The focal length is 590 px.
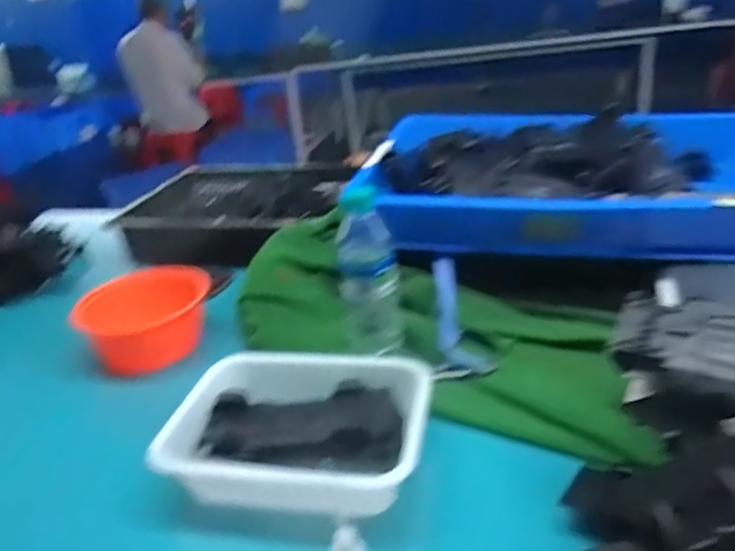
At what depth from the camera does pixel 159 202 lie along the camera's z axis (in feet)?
3.948

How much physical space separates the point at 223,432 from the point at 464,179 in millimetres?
441

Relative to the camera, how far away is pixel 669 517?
1.065 ft

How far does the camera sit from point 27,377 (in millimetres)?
767

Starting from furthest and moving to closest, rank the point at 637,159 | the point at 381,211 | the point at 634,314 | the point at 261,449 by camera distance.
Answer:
the point at 637,159 → the point at 381,211 → the point at 261,449 → the point at 634,314

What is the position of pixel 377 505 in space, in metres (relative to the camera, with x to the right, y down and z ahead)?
(0.009, 0.205, 0.529)

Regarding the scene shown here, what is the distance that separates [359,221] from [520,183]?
9.63 inches

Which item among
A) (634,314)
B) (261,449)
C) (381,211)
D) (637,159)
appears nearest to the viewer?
(634,314)

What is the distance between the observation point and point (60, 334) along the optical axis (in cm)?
88.8

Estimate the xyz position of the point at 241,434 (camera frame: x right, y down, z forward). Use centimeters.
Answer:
(-12.8, 16.2, 60.4)

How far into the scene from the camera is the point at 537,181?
0.776m

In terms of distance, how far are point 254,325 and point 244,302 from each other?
38mm

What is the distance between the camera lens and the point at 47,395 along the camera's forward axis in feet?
2.427

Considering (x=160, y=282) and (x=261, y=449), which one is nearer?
(x=261, y=449)

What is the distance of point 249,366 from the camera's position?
660mm

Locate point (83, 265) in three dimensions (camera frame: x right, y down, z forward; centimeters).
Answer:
(-53.4, -1.8, 111.8)

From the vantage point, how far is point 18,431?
2.232 ft

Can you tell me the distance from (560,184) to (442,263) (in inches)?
7.17

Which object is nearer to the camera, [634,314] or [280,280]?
[634,314]

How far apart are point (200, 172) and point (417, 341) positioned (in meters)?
0.727

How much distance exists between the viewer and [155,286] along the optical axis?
826 millimetres

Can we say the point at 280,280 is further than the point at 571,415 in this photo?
Yes

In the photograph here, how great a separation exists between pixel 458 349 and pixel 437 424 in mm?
140
